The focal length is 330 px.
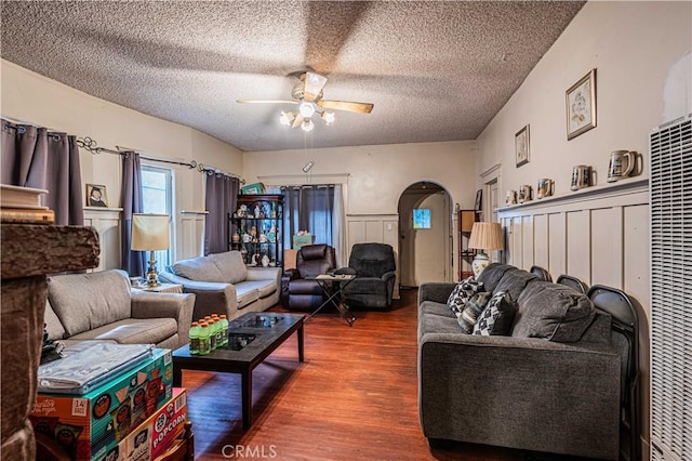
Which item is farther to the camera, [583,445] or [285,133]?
[285,133]

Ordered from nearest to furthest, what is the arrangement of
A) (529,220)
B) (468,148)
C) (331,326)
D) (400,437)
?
(400,437) → (529,220) → (331,326) → (468,148)

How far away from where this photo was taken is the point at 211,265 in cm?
441

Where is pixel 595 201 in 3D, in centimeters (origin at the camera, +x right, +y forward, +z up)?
(147, 196, 17)

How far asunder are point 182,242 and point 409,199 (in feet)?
14.1

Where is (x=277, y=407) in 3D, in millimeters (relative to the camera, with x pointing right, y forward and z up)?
(-484, 2342, -1246)

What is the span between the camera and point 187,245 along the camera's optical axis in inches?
184

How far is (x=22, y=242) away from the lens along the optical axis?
0.46 metres

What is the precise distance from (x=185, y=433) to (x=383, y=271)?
14.5ft

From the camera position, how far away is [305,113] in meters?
3.06

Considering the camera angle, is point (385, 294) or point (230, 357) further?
point (385, 294)

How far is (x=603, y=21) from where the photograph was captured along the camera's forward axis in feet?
6.15

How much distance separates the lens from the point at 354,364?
3.04 m

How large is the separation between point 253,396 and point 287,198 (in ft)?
13.0

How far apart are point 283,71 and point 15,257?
2.85m

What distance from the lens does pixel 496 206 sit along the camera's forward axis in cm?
435

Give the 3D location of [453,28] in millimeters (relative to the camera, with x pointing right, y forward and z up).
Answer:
(736, 2273, 1379)

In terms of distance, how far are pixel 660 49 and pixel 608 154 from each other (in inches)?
20.9

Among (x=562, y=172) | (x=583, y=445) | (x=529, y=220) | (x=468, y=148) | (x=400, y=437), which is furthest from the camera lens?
(x=468, y=148)

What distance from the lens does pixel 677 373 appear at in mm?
1220

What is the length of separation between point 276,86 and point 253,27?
0.96 meters

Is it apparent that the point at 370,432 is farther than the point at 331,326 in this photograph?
No

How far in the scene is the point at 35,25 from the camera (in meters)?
2.21
